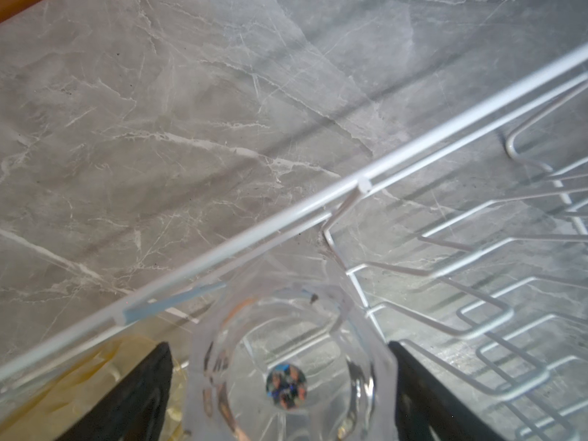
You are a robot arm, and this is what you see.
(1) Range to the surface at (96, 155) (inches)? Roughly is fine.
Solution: 7
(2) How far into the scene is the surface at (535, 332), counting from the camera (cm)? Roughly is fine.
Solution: 19
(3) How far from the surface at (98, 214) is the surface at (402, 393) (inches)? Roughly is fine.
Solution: 9
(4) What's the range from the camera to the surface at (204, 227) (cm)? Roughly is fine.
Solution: 19
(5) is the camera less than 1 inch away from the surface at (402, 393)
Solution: no
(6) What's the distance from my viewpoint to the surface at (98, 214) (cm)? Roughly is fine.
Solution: 19
